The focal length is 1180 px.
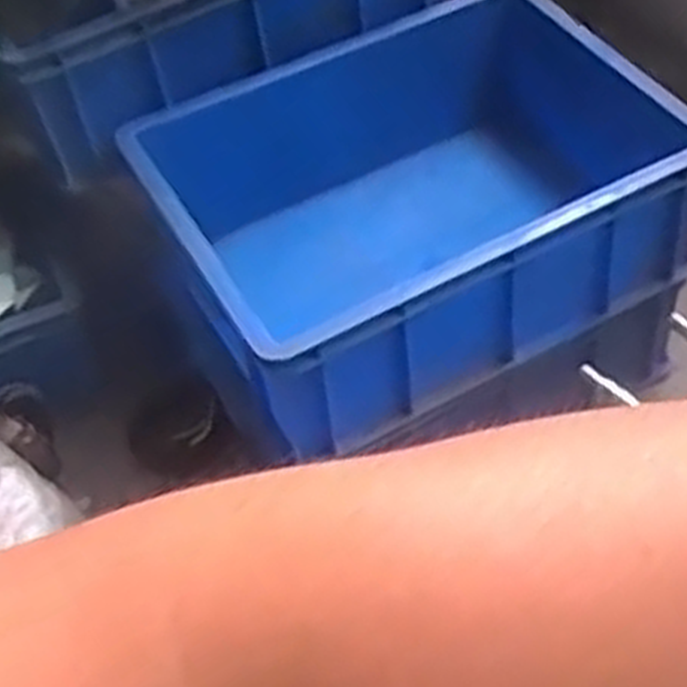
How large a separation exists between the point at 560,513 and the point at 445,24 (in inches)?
34.51

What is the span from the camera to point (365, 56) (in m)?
1.019

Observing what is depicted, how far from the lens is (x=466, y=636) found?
19.6 centimetres

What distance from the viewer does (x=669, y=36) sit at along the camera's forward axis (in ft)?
4.584

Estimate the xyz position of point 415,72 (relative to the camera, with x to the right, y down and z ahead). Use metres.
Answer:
(0.065, -0.244, 1.043)

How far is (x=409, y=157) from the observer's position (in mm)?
1082

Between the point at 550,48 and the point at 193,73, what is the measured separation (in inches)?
12.54

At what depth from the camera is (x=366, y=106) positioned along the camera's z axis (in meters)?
1.046

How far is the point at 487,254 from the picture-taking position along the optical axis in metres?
0.832

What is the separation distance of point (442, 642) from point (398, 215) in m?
0.871

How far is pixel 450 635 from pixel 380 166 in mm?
911

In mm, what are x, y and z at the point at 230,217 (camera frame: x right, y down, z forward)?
(-99, -113, 1053)

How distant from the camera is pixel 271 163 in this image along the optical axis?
3.419 feet

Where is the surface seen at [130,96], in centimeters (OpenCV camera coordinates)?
(-16.9, -19.8, 94.4)

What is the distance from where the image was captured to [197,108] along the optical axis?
0.981 metres

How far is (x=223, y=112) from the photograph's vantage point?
994 mm
